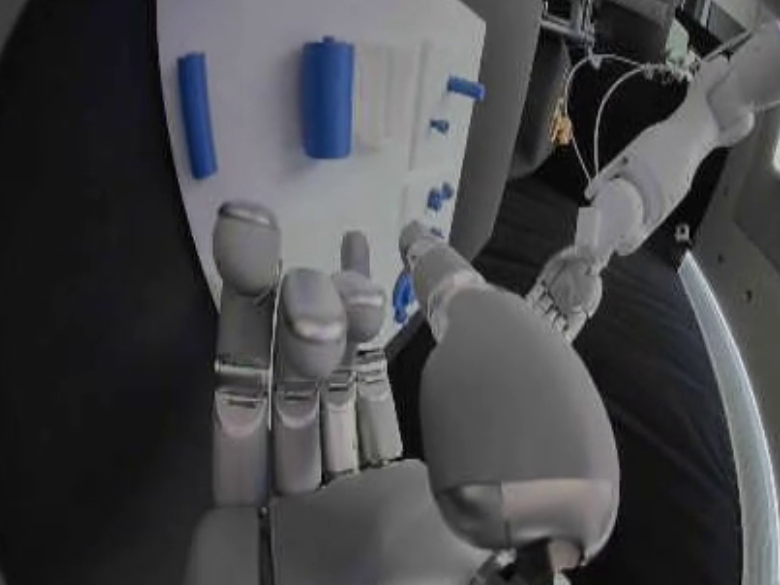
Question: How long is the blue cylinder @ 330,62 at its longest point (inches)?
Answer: about 2.4 inches

